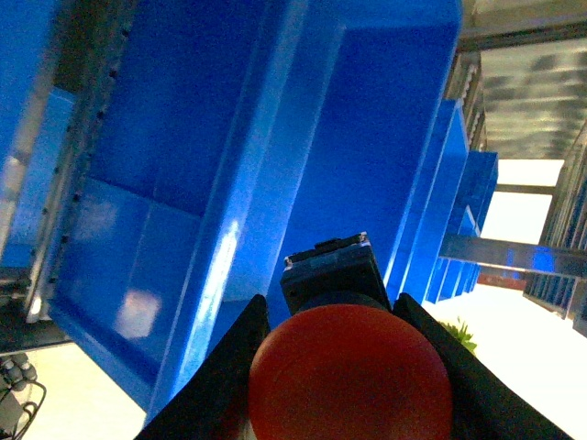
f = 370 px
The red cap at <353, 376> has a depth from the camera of 6 centimetres.
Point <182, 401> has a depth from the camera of 6 centimetres.
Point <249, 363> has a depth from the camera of 7 centimetres.
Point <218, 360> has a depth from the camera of 7 centimetres.
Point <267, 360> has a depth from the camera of 7 centimetres.
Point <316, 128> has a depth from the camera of 50 centimetres.
